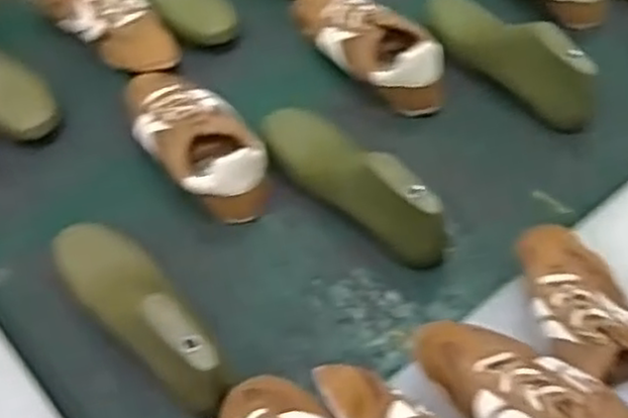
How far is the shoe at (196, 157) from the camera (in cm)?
87.2
